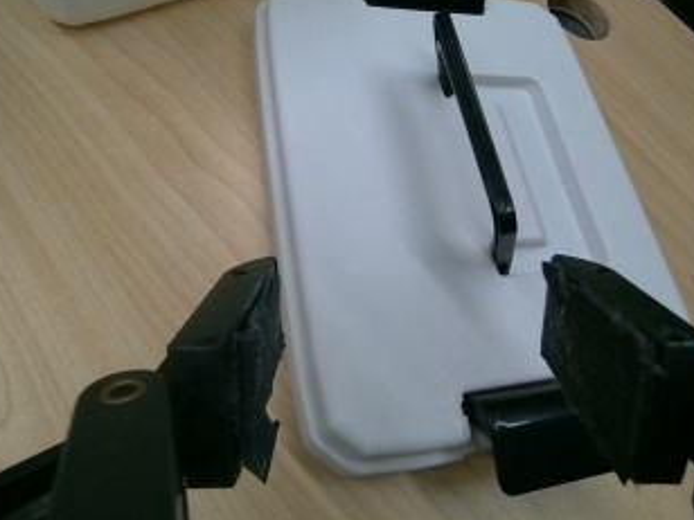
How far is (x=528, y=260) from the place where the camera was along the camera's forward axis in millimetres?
212

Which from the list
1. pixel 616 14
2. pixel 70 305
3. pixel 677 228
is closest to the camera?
pixel 70 305

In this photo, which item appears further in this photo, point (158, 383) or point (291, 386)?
point (291, 386)

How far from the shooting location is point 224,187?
8.82 inches

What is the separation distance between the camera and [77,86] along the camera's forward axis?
0.229m

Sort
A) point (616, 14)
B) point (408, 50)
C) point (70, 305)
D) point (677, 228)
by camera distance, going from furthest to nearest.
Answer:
point (616, 14)
point (677, 228)
point (408, 50)
point (70, 305)

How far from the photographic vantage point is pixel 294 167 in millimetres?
204

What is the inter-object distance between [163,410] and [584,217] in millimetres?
221

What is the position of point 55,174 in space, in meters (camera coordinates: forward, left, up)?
(0.210, 0.122, 0.036)

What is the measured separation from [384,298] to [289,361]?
45 mm

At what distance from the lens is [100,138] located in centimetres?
22.1

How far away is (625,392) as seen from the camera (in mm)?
70

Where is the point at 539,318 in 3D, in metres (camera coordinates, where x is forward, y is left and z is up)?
(0.199, -0.080, -0.024)

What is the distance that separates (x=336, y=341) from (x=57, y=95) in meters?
0.170

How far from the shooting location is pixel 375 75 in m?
0.235

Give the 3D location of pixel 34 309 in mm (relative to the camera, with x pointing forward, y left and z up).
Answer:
(188, 116, -19)

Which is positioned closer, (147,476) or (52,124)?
(147,476)

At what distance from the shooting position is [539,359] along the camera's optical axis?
192 mm

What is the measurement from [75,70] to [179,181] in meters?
0.075

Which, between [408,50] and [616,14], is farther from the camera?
[616,14]

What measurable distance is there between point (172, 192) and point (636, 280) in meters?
0.214

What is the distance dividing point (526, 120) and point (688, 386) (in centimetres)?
21.5

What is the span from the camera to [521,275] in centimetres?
20.6
